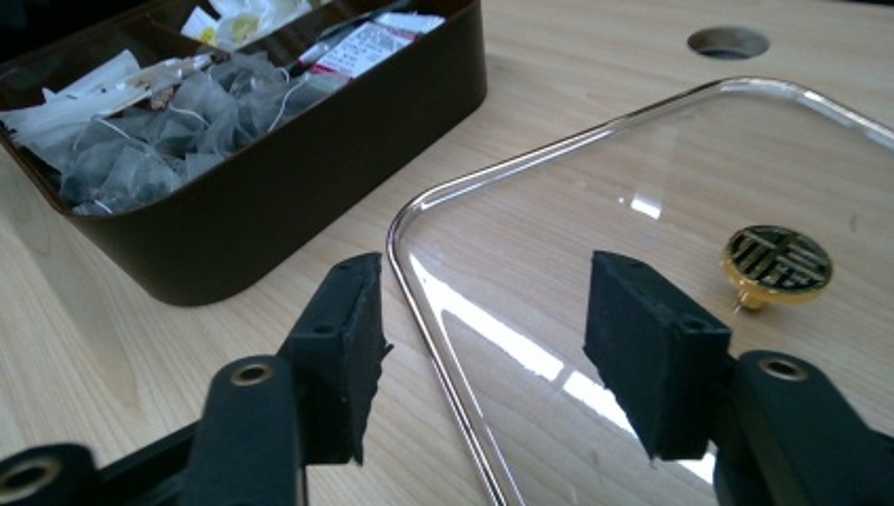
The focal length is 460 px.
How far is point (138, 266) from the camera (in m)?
0.200
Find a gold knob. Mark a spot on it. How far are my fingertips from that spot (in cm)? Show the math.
Where the fingertips would meet: at (482, 279), depth: about 11.2 cm
Gold knob: at (776, 262), depth: about 15.9 cm
Ahead = object depth - fingertip depth = 15.9 - 11.2 = 4.7 cm
Right of the fingertips: about 10.7 cm
Down from the fingertips: about -0.3 cm
Distance = sqrt(ahead^2 + right^2 + down^2) = sqrt(4.7^2 + 10.7^2 + (-0.3)^2) = 11.7 cm
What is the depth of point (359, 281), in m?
0.086
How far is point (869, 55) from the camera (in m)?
0.279
